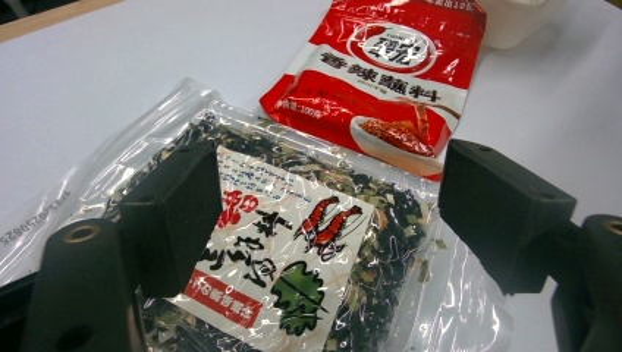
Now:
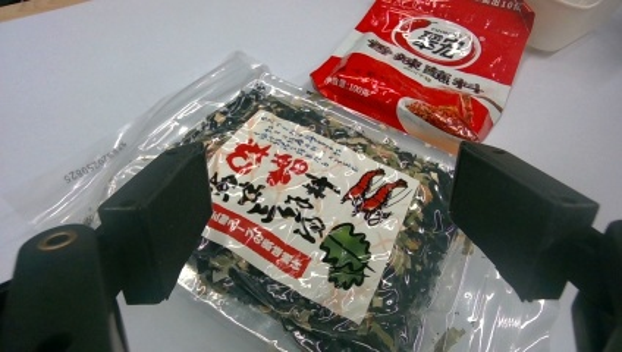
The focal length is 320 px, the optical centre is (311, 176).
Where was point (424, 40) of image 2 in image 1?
[380, 47]
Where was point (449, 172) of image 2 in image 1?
[405, 191]
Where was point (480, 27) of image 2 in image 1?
[435, 29]
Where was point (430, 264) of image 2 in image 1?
[387, 295]
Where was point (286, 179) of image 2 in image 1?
[236, 219]
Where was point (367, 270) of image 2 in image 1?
[320, 312]
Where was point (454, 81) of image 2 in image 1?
[410, 90]
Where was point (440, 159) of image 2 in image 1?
[396, 178]
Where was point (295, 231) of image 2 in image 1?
[245, 276]
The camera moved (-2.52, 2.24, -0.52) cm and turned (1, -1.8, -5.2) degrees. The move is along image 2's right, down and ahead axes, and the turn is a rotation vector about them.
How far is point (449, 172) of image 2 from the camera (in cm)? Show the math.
Match in image 1: (405, 191)
Lens distortion: small
Without the rotation = (405, 191) rotated by (-1, 1.8, 5.2) degrees = (414, 206)
Parallax in x = 414 - 449 = -35 px
Pixels from centre = 414 - 311 = 103 px
Depth = (focal length * move right - pixels from centre * move ahead) / parallax = (320 * (-2.52) - 103 * (-0.52)) / (-35) = (-806.4 - (-53.56)) / (-35) = -752.84 / (-35) = 21.5 cm
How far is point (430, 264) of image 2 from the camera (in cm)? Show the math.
Match in image 1: (387, 295)
Lens distortion: small
Without the rotation = (387, 295) rotated by (-1, 1.8, 5.2) degrees = (387, 309)
Parallax in y = 309 - 264 = 45 px
Pixels from centre = 309 - 176 = 133 px
Depth = (focal length * move down - pixels from centre * move ahead) / parallax = (320 * 2.24 - 133 * (-0.52)) / 45 = (716.8 - (-69.16)) / 45 = 785.96 / 45 = 17.5 cm
